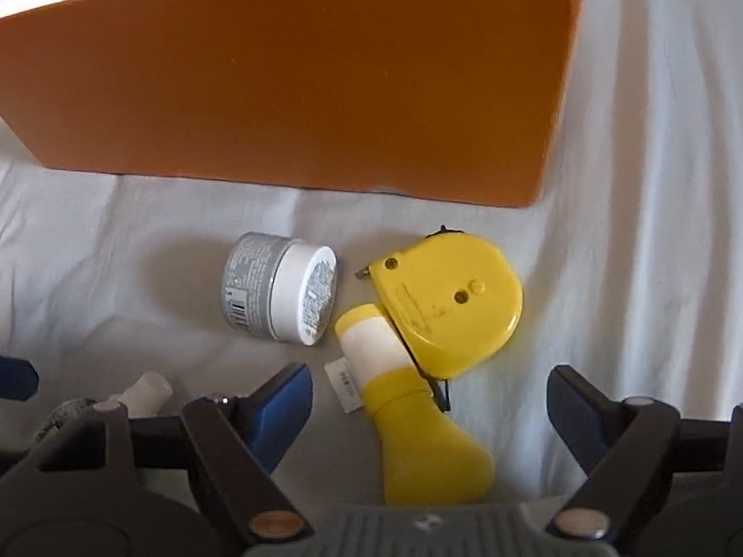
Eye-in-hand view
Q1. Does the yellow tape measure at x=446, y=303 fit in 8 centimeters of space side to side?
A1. yes

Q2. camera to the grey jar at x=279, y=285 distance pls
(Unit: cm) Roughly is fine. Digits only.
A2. 17

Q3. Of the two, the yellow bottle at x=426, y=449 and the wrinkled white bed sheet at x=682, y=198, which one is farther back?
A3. wrinkled white bed sheet

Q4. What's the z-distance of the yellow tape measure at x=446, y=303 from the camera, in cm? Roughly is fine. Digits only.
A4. 19

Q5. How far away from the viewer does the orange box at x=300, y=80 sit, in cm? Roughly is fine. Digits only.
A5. 17

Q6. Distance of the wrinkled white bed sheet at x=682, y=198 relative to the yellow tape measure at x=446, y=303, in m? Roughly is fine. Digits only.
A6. 0.13

